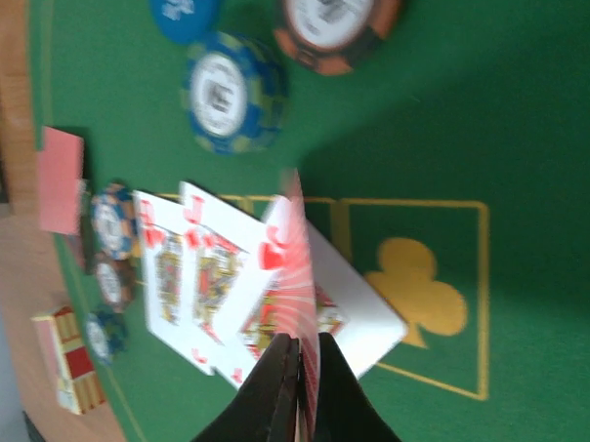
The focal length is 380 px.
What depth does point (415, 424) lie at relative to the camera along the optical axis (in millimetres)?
119

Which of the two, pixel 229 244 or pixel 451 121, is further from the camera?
pixel 229 244

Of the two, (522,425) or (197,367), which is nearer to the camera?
(522,425)

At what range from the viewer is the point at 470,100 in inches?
3.51

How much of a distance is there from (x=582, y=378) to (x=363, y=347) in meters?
0.059

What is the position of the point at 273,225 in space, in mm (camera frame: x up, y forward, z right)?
(-2, 143, -8)

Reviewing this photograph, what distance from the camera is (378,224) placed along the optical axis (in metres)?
0.113

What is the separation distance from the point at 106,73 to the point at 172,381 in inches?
7.12

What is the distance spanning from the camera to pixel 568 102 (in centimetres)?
7.7

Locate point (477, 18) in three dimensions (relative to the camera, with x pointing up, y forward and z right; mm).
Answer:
(46, 85, 41)

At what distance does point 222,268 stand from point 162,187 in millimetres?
55

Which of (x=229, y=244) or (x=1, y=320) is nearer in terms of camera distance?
(x=229, y=244)

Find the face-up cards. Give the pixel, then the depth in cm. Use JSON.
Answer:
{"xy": [198, 278], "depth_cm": 18.5}

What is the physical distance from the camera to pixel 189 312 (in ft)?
0.654

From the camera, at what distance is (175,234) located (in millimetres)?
192

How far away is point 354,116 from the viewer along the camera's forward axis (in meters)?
0.111

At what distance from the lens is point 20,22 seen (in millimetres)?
282
